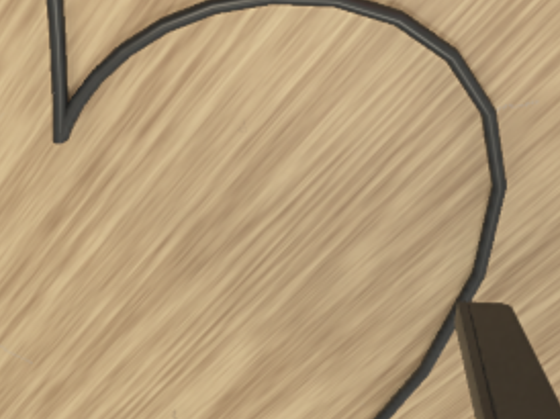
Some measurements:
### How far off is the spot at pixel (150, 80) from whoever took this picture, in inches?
8.7 inches

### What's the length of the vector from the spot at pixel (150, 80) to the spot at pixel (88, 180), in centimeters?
3.7 centimeters

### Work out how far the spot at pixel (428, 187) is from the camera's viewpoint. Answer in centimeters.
24.1 centimeters

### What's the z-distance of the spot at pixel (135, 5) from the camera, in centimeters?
20.7 centimeters

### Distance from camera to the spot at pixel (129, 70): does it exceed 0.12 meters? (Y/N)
Y

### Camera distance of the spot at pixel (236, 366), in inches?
11.3 inches

